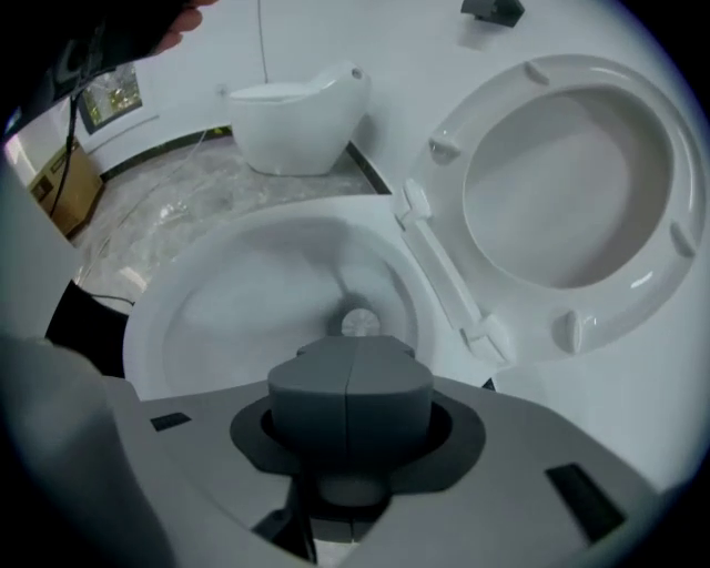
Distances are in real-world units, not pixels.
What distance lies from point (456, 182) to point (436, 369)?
0.819 feet

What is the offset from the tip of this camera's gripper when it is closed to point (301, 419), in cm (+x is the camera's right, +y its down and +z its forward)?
(-1.3, -0.5, -5.8)

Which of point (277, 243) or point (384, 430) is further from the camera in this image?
point (277, 243)

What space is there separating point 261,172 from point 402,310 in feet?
3.21

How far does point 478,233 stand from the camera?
0.20 m

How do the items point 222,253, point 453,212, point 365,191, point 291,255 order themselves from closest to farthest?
point 222,253 → point 453,212 → point 291,255 → point 365,191

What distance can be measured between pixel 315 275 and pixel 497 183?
0.30 m

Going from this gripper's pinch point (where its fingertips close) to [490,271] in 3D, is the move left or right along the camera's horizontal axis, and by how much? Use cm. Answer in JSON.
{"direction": "right", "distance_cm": 16.5}

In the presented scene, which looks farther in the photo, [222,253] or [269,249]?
[269,249]

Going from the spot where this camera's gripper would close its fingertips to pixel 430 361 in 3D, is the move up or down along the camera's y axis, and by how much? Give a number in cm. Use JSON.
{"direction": "down", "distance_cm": 4.6}

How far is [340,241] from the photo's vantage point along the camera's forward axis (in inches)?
10.23

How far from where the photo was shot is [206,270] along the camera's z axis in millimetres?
165

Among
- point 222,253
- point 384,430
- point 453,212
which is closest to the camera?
point 384,430

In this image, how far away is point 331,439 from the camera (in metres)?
0.05

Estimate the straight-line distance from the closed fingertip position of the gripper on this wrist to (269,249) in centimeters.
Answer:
19.1

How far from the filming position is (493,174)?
0.548ft

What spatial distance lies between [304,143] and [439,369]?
94.6cm

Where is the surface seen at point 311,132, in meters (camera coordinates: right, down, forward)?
(-0.209, -0.677, 0.575)

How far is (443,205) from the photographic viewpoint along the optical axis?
0.21 m

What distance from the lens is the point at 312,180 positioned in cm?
79.9

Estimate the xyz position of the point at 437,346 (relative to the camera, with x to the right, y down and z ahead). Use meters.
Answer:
(0.106, 0.082, 0.206)

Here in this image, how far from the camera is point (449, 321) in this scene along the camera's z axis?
0.22 meters

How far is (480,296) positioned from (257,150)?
39.54 inches

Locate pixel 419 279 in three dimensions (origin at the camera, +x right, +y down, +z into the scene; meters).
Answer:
(0.092, -0.010, 0.242)

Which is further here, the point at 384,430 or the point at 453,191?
the point at 453,191

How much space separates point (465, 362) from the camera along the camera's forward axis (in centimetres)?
20.7

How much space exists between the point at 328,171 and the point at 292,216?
0.84 metres
